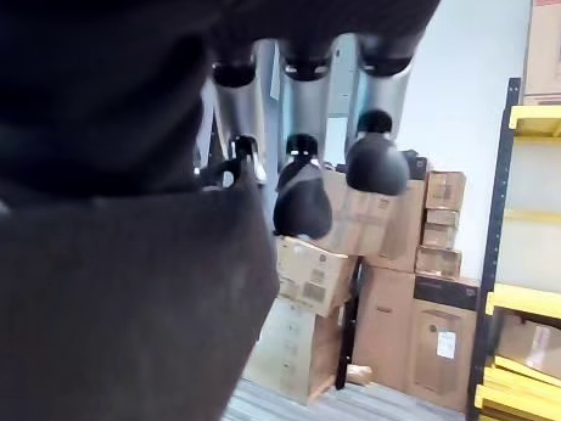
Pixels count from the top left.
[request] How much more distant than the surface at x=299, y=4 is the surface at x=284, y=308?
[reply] 1399 mm
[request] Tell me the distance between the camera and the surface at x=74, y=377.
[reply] 61 mm
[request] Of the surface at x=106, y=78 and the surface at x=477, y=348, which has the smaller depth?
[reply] the surface at x=106, y=78
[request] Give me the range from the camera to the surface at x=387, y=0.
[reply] 75 mm
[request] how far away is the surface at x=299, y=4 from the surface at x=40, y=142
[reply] 53 mm
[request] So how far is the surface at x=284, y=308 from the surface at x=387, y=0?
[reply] 1459 mm
